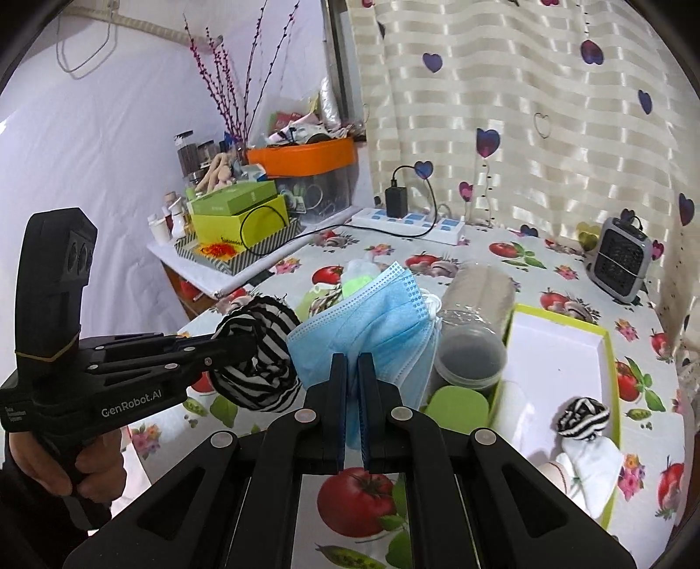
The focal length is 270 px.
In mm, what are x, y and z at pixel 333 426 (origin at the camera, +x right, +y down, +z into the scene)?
(-5, 41, 77)

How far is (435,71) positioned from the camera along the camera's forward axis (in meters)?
0.415

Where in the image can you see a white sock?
(590,465)

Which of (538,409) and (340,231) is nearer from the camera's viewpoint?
(538,409)

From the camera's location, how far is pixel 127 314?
2.828ft

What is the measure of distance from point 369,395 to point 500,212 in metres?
0.603

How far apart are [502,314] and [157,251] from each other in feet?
3.273

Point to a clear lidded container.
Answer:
(472, 354)

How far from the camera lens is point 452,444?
6.7cm

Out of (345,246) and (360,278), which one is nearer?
(360,278)

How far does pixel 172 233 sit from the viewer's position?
76.1cm

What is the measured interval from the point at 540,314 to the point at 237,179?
806 millimetres

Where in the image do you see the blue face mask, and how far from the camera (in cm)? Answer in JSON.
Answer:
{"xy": [372, 324], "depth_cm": 13.1}

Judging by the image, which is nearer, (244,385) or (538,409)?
(244,385)

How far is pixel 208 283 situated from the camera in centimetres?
51.4

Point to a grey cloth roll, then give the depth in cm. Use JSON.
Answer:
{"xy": [481, 283], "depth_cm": 28.7}

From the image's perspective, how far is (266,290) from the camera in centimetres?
45.3

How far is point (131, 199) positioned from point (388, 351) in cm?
113.5

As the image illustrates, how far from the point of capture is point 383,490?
18.1 cm

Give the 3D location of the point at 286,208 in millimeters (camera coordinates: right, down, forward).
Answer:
(-169, -234, 702)

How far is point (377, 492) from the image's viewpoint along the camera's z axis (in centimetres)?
18.1
